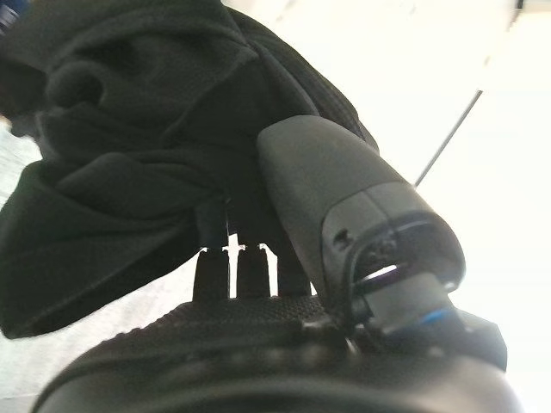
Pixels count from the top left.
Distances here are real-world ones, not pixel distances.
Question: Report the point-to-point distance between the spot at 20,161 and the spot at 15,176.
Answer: 4.7 cm

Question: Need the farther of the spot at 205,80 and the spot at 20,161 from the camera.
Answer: the spot at 20,161

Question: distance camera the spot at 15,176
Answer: 68.1 cm

